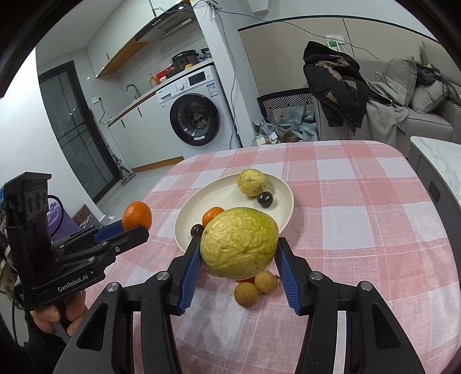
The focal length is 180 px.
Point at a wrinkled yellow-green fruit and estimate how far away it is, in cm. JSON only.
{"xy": [239, 242], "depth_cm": 9.9}
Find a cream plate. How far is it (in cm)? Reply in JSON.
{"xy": [223, 192], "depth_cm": 37.9}
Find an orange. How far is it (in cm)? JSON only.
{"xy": [137, 215], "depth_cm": 15.4}
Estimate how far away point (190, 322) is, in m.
0.18
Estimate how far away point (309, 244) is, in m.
0.23
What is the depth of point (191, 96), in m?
1.30
